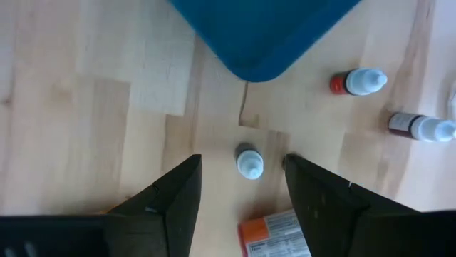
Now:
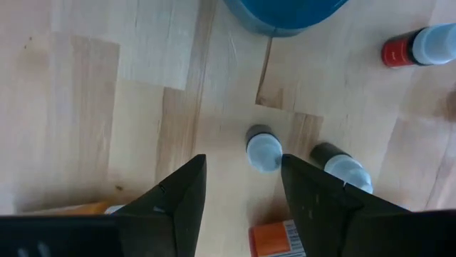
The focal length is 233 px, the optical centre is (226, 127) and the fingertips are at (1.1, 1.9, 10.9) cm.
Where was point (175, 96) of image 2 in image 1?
[175, 121]
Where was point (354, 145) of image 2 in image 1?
[315, 153]
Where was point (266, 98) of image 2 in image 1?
[246, 121]
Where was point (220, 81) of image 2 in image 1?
[210, 109]
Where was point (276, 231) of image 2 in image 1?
[259, 224]
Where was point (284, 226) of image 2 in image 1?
[265, 219]
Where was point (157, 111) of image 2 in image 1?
[160, 134]
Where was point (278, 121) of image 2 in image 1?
[257, 137]
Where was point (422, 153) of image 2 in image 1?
[365, 157]
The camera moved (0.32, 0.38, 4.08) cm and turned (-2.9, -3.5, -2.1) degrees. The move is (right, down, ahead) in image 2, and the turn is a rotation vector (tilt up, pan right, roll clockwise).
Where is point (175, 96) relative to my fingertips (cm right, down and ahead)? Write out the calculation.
In image 1: (175, 121)
Lens distortion: small
Corrected for the turn = (175, 121) rotated by (2.9, 3.5, 2.1) degrees = (190, 108)
Disparity in x = 190 − 175 = 15 px
Pixels from centre = 190 − 226 = -36 px
Depth = (focal length × move right − pixels from centre × move ahead) / disparity = (233 × 0.32 − (-36) × 4.08) / 15 = (74.56 − (-146.88)) / 15 = 221.44 / 15 = 14.8 cm
Right of the camera = (x − centre x) × depth / focal length = (175 − 226) × 14.8 / 233 = -3.2 cm
Down from the camera = (y − centre y) × depth / focal length = (96 − 127) × 14.8 / 233 = -2.0 cm
Offset = (right, down, depth) − fingertips = (-3.2, -2.0, 14.8) − (1.1, 1.9, 10.9) = (-4.3, -3.9, 3.9) cm
If I closed now, would that point be between the fingertips? no
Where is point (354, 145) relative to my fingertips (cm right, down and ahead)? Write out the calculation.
In image 1: (315, 153)
Lens distortion: small
Corrected for the turn = (315, 153) rotated by (2.9, 3.5, 2.1) degrees = (330, 145)
Disparity in x = 330 − 354 = -24 px
Pixels from centre = 330 − 226 = 104 px
Depth = (focal length × move right − pixels from centre × move ahead) / disparity = (233 × 0.32 − 104 × 4.08) / (-24) = (74.56 − 424.32) / (-24) = -349.76 / (-24) = 14.6 cm
Right of the camera = (x − centre x) × depth / focal length = (354 − 226) × 14.6 / 233 = 8.0 cm
Down from the camera = (y − centre y) × depth / focal length = (145 − 127) × 14.6 / 233 = 1.1 cm
Offset = (right, down, depth) − fingertips = (8.0, 1.1, 14.6) − (1.1, 1.9, 10.9) = (6.9, -0.8, 3.7) cm
If I closed now, would that point be between the fingertips? no
